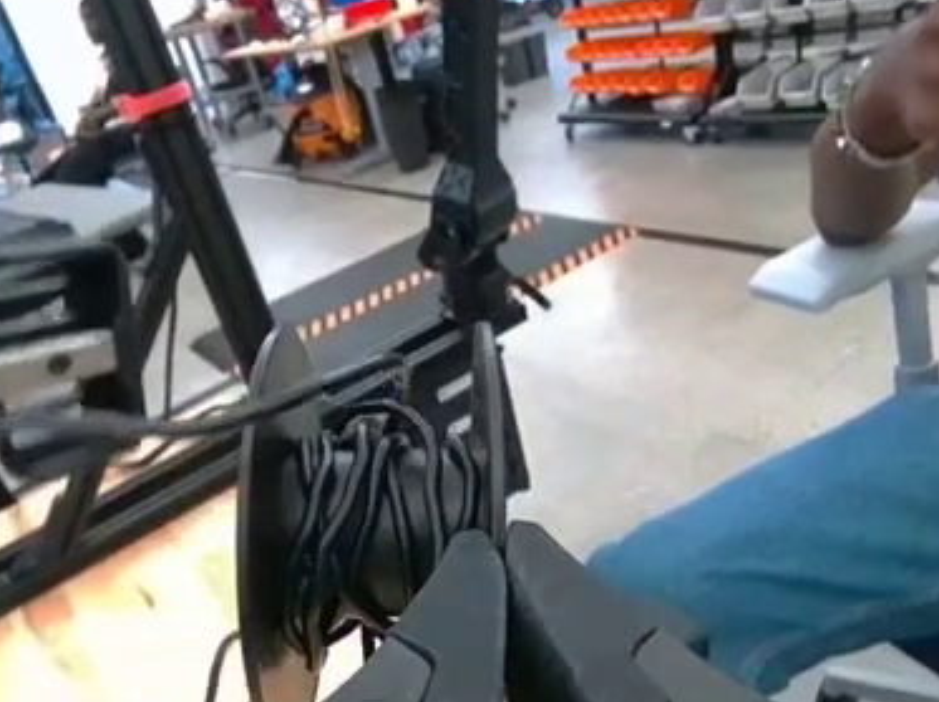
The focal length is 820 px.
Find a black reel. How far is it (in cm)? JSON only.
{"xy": [363, 486], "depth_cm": 12.5}
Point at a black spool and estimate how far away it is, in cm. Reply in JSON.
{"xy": [399, 567], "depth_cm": 12.6}
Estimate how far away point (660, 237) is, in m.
3.01
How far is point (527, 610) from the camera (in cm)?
8.2
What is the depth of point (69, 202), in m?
1.18
